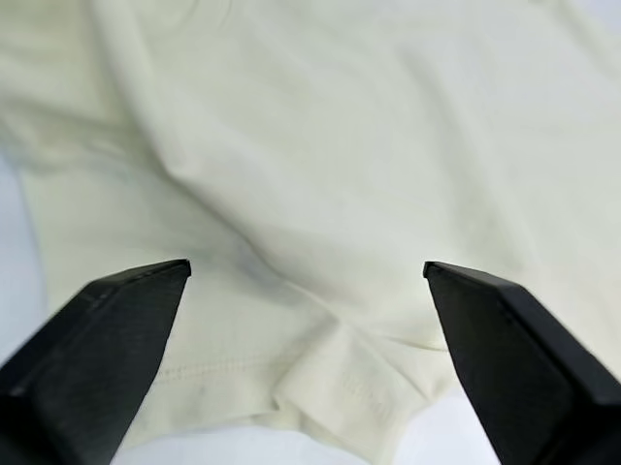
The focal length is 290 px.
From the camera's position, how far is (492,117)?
201mm

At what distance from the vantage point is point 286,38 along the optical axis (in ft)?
0.565

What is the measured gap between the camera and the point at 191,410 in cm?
11.7

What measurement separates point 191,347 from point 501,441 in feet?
0.357

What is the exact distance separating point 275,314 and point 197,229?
53mm

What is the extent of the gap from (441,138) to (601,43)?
0.245 meters

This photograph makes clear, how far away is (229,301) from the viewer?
132 millimetres

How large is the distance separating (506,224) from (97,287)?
0.203 metres

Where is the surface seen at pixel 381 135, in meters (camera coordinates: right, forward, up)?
(0.043, 0.177, 0.068)

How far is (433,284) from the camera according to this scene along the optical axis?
0.097 meters

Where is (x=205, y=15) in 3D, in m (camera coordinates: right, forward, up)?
(-0.057, 0.161, 0.128)

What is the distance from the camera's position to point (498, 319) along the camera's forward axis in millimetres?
64

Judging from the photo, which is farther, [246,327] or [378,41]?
[378,41]

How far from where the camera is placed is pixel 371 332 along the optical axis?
142 millimetres

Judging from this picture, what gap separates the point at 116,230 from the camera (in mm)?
128

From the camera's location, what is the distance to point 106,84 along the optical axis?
0.136 meters

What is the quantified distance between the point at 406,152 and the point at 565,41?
0.716 feet

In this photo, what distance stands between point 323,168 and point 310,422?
12.2 cm

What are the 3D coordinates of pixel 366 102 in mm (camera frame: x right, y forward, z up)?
(34, 179, 89)

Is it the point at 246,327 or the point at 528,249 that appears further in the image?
the point at 528,249

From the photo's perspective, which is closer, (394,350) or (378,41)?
(394,350)
